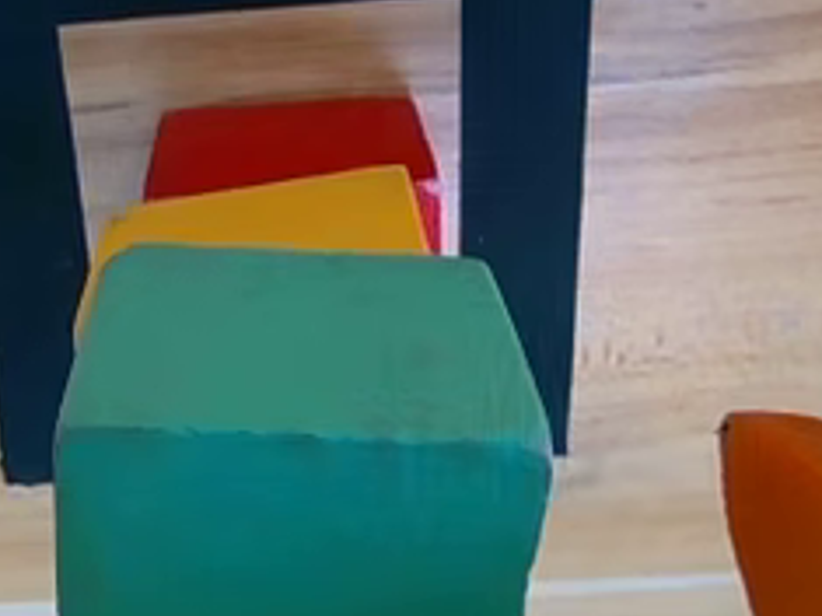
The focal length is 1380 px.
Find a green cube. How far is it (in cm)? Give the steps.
Position in the image: (302, 439)
Edge pixels: (57, 519), (536, 538)
Size in the image = √((536 − 57)² + (538 − 519)²) = 479 px
Physical size ≈ 3.9 cm
Depth = focal length × physical size ÷ size in the image = 1380 × 3.9 ÷ 479 = 11.2 cm
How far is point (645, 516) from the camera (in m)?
0.253
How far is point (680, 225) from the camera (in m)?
0.226
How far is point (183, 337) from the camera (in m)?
0.123
